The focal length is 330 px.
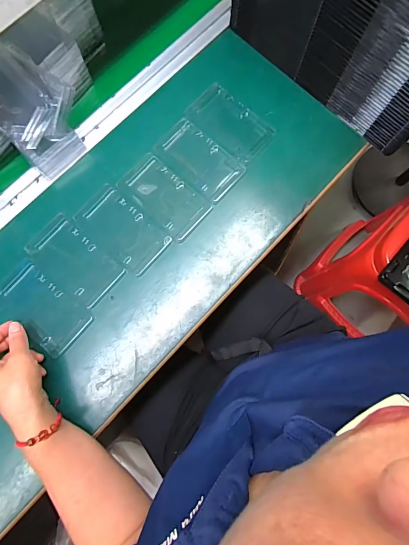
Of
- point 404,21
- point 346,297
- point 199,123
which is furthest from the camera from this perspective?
point 346,297

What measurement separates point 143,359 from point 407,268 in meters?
0.59

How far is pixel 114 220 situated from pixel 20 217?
0.14 meters

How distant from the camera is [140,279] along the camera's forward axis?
46.5 centimetres

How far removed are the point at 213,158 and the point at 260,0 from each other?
222mm

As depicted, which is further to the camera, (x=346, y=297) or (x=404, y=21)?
(x=346, y=297)

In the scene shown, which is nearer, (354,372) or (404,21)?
(354,372)

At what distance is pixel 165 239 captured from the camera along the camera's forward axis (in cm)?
47.8

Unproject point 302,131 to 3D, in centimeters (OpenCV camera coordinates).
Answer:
(14.8, -21.3, 50.7)

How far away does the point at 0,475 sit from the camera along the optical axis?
42.4cm

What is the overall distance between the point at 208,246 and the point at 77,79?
1.056 ft

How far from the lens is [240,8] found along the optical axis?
50.9 cm

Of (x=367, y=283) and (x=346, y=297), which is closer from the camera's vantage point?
(x=367, y=283)

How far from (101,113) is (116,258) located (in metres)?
0.24

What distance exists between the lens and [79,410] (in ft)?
1.42

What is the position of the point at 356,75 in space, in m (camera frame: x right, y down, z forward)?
(0.204, -0.265, 0.451)

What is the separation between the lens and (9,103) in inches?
18.23

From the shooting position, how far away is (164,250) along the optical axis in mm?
476

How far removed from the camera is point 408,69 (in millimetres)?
400

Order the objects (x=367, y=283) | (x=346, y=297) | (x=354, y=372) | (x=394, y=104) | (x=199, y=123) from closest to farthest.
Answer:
(x=354, y=372) → (x=394, y=104) → (x=199, y=123) → (x=367, y=283) → (x=346, y=297)

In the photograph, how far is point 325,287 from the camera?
104.5 centimetres

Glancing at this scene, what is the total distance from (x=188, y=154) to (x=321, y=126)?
8.21 inches

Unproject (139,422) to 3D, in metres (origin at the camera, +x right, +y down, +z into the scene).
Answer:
(-0.117, 0.266, 0.596)
